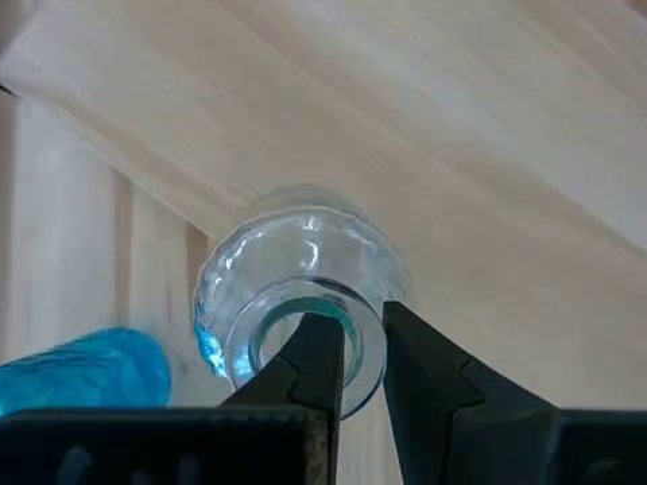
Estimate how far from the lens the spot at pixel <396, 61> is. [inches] The camera is 7.9 in from the spot at pixel <396, 61>.
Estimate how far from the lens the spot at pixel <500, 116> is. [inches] The camera is 7.8 in from the spot at pixel <500, 116>.
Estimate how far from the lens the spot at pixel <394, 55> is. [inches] The camera is 7.9 in from the spot at pixel <394, 55>.
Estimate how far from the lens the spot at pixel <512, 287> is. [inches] The camera is 7.8 in from the spot at pixel <512, 287>.
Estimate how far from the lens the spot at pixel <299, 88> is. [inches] The camera is 8.0 in from the spot at pixel <299, 88>.
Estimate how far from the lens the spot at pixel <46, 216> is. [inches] The camera is 10.0 in from the spot at pixel <46, 216>.
